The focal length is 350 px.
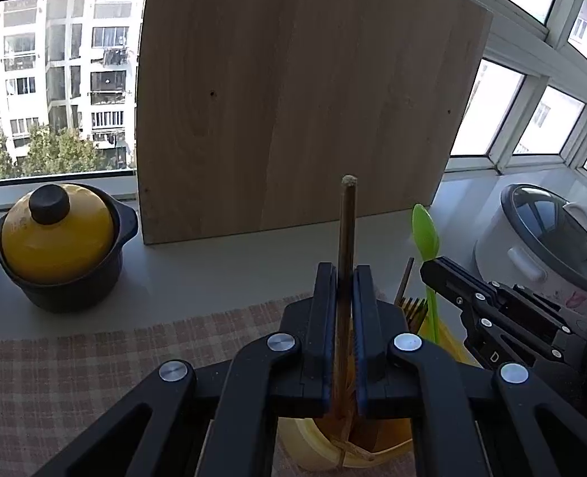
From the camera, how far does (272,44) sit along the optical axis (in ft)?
1.16

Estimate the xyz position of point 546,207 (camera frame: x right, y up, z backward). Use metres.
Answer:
(0.426, 0.039, -0.471)

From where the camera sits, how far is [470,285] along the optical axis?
0.657 ft

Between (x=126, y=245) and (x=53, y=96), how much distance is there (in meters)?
0.24

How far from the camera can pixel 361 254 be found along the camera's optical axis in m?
0.53

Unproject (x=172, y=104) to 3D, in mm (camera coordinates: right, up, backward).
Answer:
(-141, 146, -356)

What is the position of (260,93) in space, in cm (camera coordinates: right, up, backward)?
(-4.3, 17.2, -38.9)

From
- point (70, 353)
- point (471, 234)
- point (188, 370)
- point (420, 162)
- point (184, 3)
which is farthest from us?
point (471, 234)

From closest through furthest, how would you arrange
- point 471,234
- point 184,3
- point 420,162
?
point 184,3 < point 420,162 < point 471,234

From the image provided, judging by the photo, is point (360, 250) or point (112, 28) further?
point (360, 250)

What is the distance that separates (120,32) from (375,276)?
1.657ft

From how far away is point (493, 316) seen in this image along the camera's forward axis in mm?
174

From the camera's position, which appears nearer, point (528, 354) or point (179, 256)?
point (528, 354)

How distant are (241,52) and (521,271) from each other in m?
0.45

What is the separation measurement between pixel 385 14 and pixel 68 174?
53.8cm

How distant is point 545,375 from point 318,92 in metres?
0.40

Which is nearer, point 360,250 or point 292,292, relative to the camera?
point 292,292

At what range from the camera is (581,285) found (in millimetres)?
343

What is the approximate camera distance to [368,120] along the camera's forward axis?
18.94 inches

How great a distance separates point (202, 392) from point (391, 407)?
0.139 feet

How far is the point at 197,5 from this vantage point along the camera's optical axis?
293 millimetres

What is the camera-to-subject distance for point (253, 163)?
0.45 metres

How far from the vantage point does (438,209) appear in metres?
0.68
